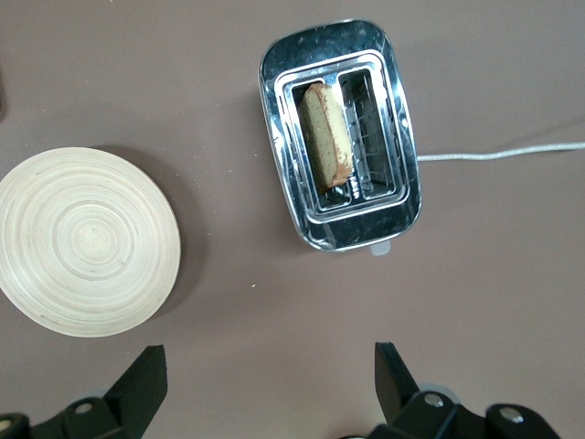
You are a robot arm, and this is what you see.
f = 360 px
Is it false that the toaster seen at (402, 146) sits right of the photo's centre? no
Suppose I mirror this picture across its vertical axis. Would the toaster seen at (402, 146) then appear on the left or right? left
